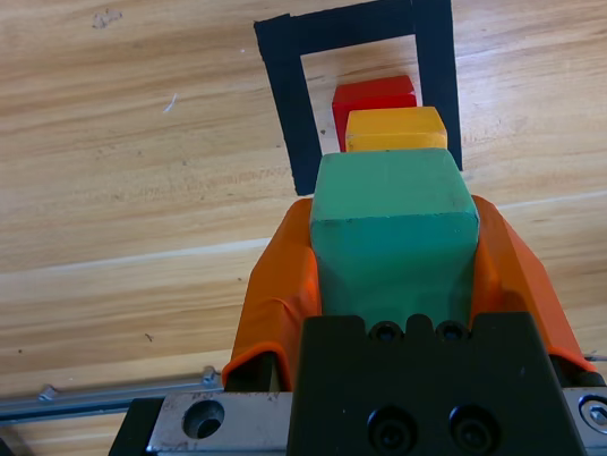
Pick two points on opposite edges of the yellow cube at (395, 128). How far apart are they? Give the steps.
True size ~ 3.8 cm
Edges: (346, 130), (445, 127)
Size in the image = sqrt((445 - 346)**2 + (130 - 127)**2) = 99 px
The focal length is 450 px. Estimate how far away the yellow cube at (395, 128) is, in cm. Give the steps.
Depth = focal length * true size / size in the image = 450 * 3.8 / 99 = 17.3 cm
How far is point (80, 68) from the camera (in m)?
0.244
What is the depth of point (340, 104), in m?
0.221
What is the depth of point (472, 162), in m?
0.266
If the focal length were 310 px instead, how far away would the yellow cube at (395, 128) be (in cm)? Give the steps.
Depth = focal length * true size / size in the image = 310 * 3.8 / 99 = 11.9 cm
